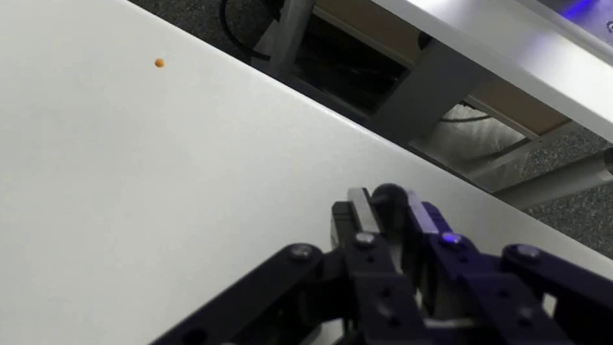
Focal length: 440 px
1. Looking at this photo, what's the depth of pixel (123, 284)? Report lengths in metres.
0.183
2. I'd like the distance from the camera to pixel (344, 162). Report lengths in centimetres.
22.0
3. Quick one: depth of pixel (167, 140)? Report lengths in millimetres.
204
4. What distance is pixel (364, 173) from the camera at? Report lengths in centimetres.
22.1
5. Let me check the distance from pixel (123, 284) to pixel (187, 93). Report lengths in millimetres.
92
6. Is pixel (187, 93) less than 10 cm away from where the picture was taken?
Nope
